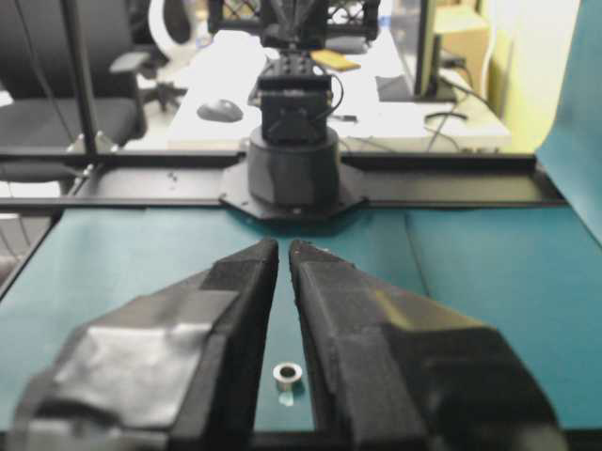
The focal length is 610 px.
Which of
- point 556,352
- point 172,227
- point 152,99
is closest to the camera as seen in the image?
point 556,352

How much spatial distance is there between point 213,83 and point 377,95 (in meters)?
0.345

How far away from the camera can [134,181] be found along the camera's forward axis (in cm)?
80.1

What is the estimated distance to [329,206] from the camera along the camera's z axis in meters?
0.690

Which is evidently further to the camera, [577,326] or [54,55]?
[54,55]

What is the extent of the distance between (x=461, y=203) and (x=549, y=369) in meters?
0.276

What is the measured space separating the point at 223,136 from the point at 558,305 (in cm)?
64.1

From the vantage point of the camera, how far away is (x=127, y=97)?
1.794 meters

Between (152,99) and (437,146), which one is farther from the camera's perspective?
(152,99)

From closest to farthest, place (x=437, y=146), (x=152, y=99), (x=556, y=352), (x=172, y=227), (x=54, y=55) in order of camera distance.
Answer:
(x=556, y=352)
(x=172, y=227)
(x=437, y=146)
(x=54, y=55)
(x=152, y=99)

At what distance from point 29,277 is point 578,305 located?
0.527m

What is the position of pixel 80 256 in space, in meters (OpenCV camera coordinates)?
(-0.228, 0.023, 0.643)

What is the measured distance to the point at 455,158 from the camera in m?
0.819

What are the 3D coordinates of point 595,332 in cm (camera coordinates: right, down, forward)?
(26.0, 8.5, 53.1)

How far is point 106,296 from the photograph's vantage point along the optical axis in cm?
58.4

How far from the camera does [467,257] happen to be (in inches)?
24.73

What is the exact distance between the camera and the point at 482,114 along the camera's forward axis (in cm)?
122.2

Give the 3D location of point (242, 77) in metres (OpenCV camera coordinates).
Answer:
(-0.120, -0.343, 1.336)

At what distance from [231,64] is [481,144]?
0.614 meters

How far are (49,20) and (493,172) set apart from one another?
1327 millimetres

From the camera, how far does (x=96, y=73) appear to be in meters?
1.751

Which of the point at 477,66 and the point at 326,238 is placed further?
the point at 477,66

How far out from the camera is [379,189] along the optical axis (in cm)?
75.6
